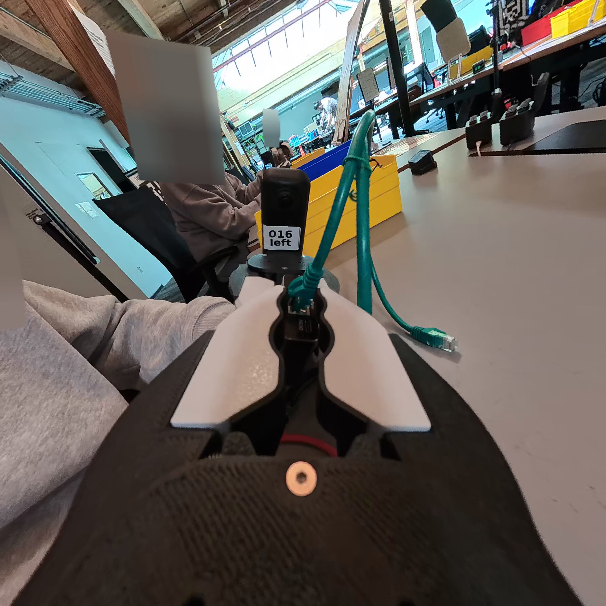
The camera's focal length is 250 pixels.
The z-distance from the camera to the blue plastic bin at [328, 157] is 84.4 centimetres.
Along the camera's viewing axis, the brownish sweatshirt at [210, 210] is 99.7 centimetres out.
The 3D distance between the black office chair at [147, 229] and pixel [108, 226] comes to 361.4 centimetres.
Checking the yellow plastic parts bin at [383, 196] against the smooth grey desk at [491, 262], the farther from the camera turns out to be the yellow plastic parts bin.
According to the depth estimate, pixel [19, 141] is 307.3 centimetres from the camera.
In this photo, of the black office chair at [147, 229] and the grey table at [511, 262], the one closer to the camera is the grey table.
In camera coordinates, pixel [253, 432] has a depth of 7.1 centimetres.
